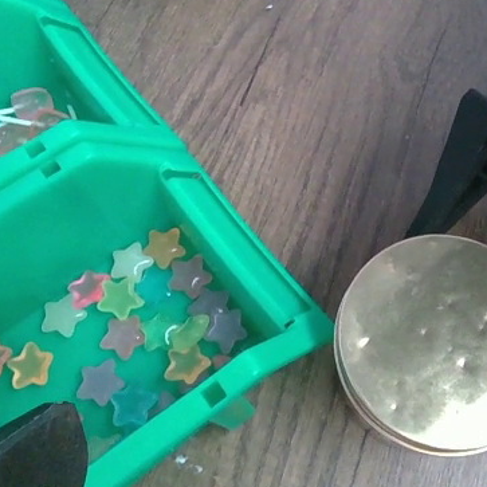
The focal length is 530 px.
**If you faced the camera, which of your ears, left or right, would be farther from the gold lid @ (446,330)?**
right

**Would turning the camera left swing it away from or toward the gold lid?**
away from

